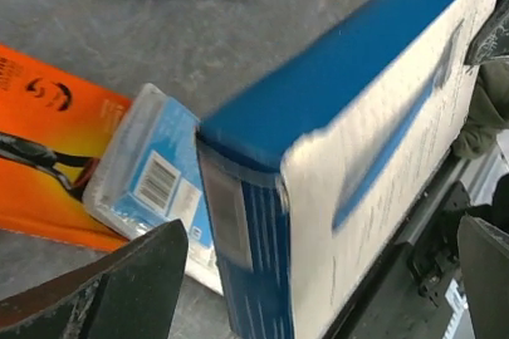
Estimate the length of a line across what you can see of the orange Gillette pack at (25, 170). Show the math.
Physical span ~ 10.0 cm
Edge pixels: (11, 229), (50, 66)
Apparent span = sqrt((50 - 11)**2 + (229 - 66)**2) = 168 px
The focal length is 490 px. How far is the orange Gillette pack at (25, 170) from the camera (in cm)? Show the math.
Depth = focal length * physical span / apparent span = 490 * 10.0 / 168 = 29.2 cm
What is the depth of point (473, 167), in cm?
77.1
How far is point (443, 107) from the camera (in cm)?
24.3
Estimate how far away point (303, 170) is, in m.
0.130
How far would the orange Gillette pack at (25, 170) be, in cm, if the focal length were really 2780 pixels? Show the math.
Depth = focal length * physical span / apparent span = 2780 * 10.0 / 168 = 165.5 cm
